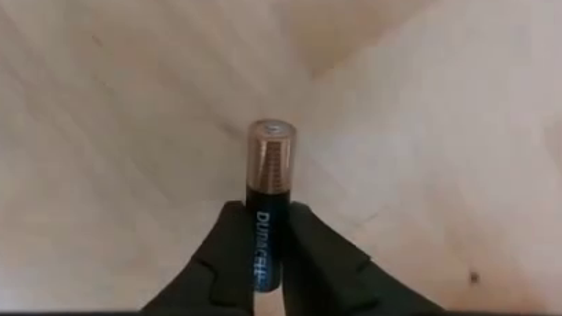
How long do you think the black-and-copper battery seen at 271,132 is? My estimate is 3.7 centimeters.
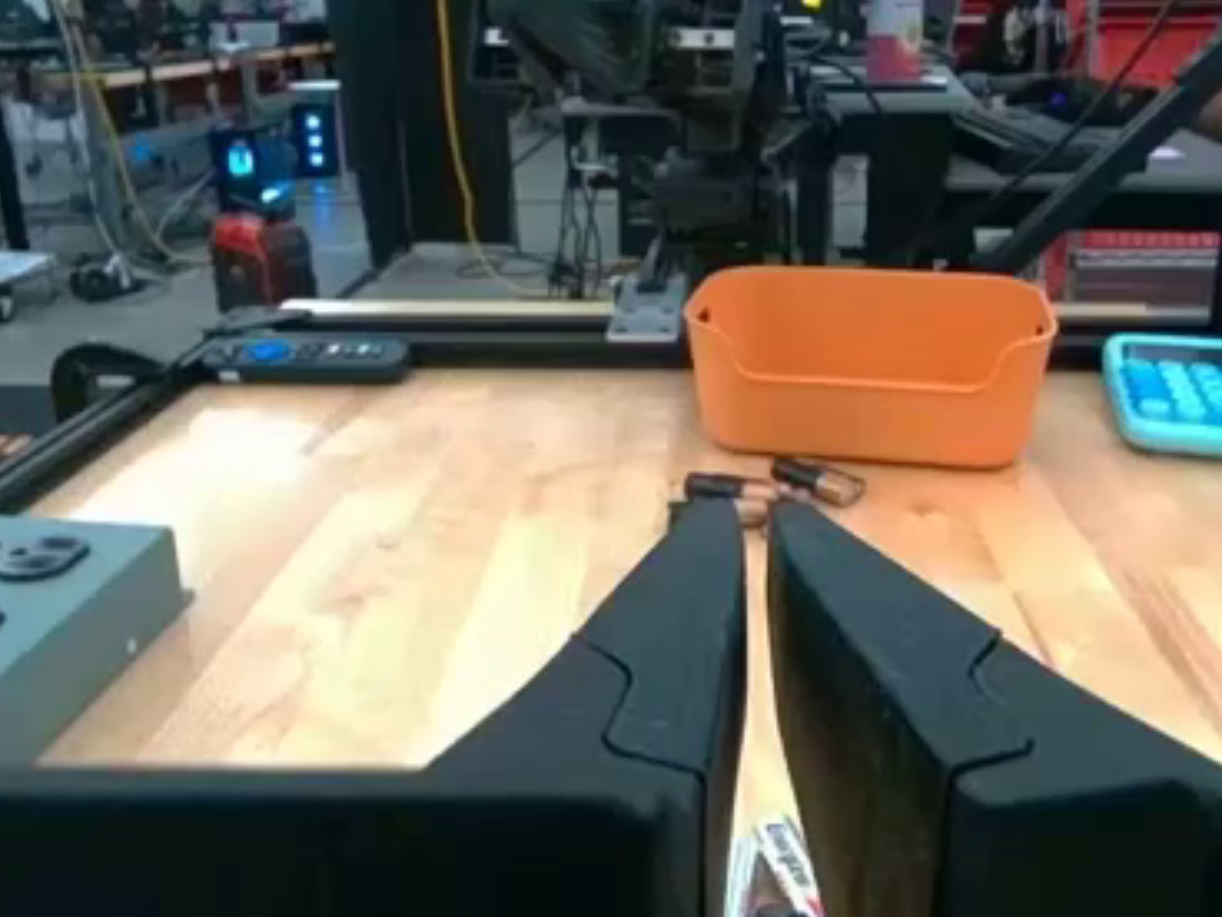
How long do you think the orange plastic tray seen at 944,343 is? My estimate is 18.7 centimeters.
